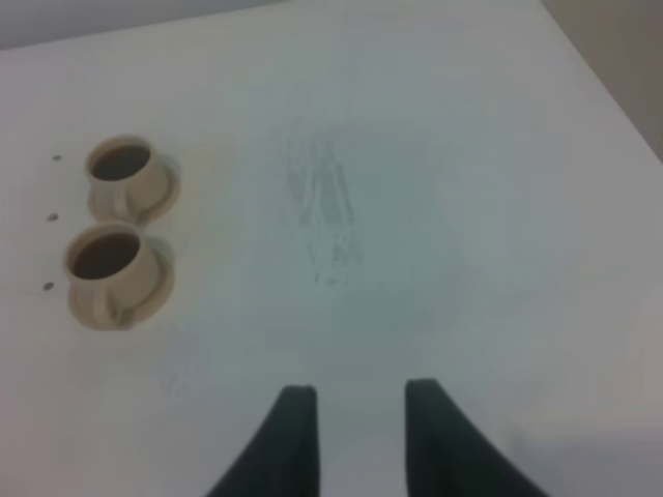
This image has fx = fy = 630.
**Question:** Point (x=242, y=27) is it farther from camera than point (x=573, y=269)?
**Answer:** Yes.

**Question:** Pick the nearer of point (x=616, y=165) and point (x=306, y=68).
**Answer:** Point (x=616, y=165).

**Question:** Depth of point (x=565, y=356) from the viewer, in millimetres?
**Answer:** 390 mm.

**Question:** Checking: how far is point (x=642, y=47) from my camera right now, in millimetres?
**Answer:** 564 mm.

**Question:** Would point (x=634, y=110) be more than 300 mm from the camera in this shot?
**Answer:** Yes.

**Question:** Measure the straight-line distance from point (x=306, y=68) to point (x=242, y=27). Use millimetres.
**Answer:** 105 mm.

